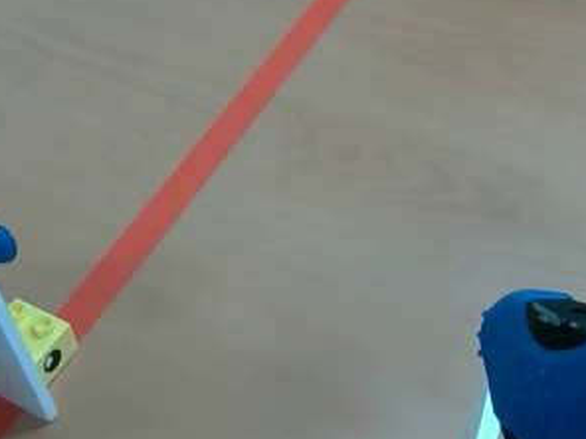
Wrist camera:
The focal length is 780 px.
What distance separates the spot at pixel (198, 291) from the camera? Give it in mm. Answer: 373 mm.
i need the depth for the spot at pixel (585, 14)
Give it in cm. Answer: 51 cm.
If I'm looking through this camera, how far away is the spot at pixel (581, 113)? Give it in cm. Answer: 45 cm.
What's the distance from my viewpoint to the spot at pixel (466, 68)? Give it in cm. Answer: 48 cm.
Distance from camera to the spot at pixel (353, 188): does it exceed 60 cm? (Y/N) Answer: N.
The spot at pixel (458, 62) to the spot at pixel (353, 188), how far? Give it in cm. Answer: 12 cm.
